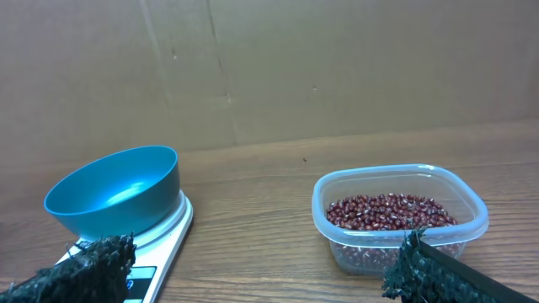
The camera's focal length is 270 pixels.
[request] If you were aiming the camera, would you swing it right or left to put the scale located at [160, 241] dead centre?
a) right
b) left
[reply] b)
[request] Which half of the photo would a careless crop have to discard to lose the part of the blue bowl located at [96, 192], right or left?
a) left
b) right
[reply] a)
